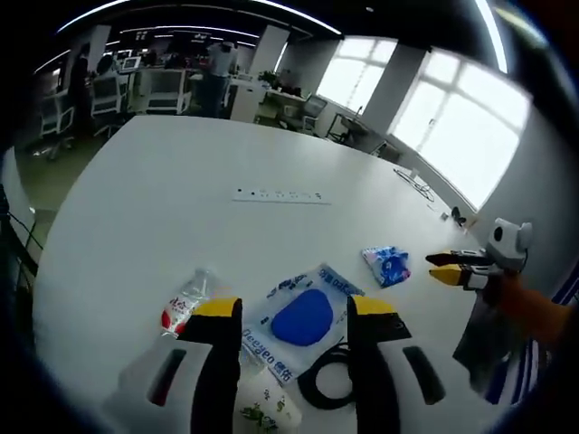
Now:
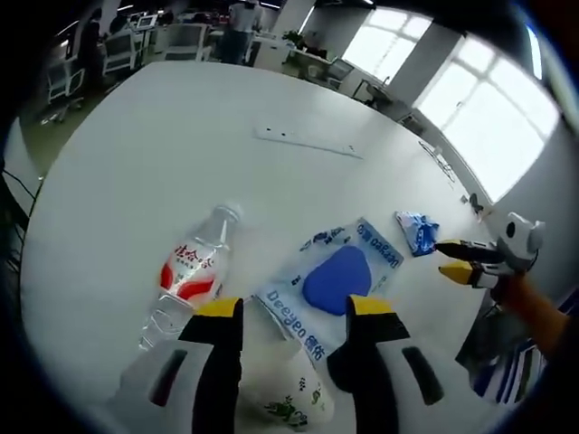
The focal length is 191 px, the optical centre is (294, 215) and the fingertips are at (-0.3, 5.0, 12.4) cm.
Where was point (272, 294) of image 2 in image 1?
[245, 331]
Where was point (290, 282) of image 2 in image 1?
[259, 322]
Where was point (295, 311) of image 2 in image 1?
[264, 343]
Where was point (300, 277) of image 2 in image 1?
[268, 317]
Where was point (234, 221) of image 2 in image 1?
[211, 279]
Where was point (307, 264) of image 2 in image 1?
[273, 307]
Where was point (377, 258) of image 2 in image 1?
[338, 296]
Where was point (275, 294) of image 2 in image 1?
[247, 331]
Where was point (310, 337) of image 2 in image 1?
[278, 363]
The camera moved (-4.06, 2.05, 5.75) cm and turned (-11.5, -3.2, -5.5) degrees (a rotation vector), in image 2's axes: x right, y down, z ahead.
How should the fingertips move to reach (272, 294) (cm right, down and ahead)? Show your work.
Same point in image 1: (245, 331)
Lens distortion: too large to triangulate
Depth ~ 17.6 cm
Right of the camera ~ -2.2 cm
Down from the camera ~ 7.8 cm
Offset = (right, down, depth) - fingertips = (-2.2, 7.8, 17.6) - (-0.3, 5.0, 12.4) = (-1.9, 2.8, 5.2) cm
Between the fingers? no
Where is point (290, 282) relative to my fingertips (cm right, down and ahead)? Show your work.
Same point in image 1: (259, 322)
Lens distortion: too large to triangulate
Depth ~ 19.7 cm
Right of the camera ~ -0.4 cm
Down from the camera ~ 7.3 cm
Offset = (right, down, depth) - fingertips = (-0.4, 7.3, 19.7) - (-0.3, 5.0, 12.4) = (-0.1, 2.3, 7.3) cm
Between the fingers? no
